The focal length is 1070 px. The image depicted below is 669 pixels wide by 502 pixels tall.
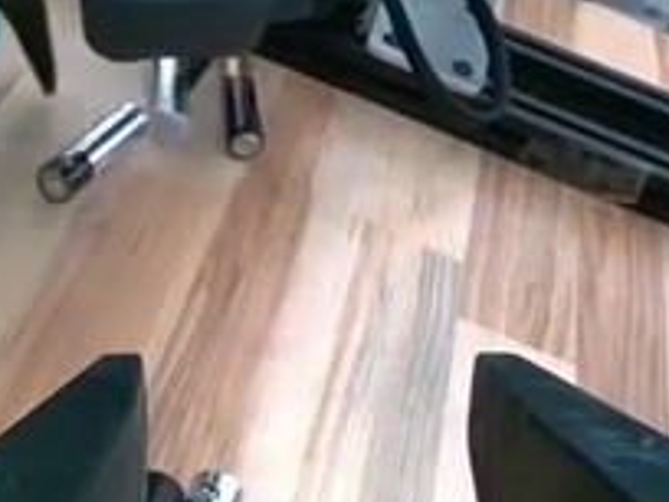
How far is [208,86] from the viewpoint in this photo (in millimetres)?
412

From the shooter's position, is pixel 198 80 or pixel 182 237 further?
pixel 198 80

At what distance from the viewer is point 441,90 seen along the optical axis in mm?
433

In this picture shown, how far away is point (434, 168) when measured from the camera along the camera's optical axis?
0.426 metres

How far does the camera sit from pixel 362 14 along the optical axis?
0.444m

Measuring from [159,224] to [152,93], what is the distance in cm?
6.9

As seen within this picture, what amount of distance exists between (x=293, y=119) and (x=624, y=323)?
5.66 inches

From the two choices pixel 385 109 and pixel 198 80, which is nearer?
pixel 198 80

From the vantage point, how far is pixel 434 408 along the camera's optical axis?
33.5cm

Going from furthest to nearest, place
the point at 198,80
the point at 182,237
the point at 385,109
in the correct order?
the point at 385,109, the point at 198,80, the point at 182,237

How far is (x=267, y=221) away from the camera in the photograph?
0.368 metres

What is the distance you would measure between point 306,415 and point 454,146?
167 millimetres

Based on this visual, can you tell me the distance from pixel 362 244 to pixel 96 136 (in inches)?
3.94

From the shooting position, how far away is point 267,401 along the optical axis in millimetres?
311

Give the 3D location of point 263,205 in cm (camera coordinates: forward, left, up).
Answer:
(37.3, 2.6, 1.6)

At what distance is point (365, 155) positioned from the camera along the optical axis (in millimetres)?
415

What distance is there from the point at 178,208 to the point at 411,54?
0.414 feet

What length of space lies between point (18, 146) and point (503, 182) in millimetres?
194

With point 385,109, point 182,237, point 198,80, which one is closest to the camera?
point 182,237

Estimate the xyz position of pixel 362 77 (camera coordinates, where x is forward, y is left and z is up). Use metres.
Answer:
(0.440, -0.010, 0.072)

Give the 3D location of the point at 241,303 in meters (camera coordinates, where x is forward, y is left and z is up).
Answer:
(0.335, 0.030, -0.016)

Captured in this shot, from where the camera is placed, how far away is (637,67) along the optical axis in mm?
552
